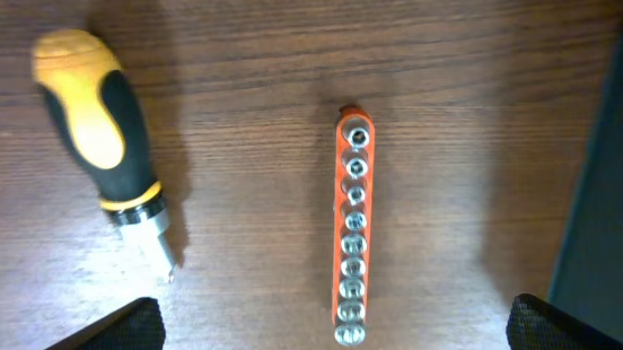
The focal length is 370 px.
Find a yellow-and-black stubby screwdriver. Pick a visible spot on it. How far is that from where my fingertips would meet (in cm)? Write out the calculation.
Where the fingertips would meet: at (335, 315), depth: about 9.5 cm
Yellow-and-black stubby screwdriver: at (90, 99), depth: about 12.5 cm
Ahead = object depth - fingertip depth = 12.5 - 9.5 = 3.0 cm
Right of the fingertips: about -8.5 cm
Down from the fingertips: about -6.3 cm
Total distance = sqrt(ahead^2 + right^2 + down^2) = sqrt(3.0^2 + (-8.5)^2 + (-6.3)^2) = 11.0 cm
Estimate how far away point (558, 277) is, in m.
0.202
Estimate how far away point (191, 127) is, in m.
0.160
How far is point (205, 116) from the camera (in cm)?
15.9
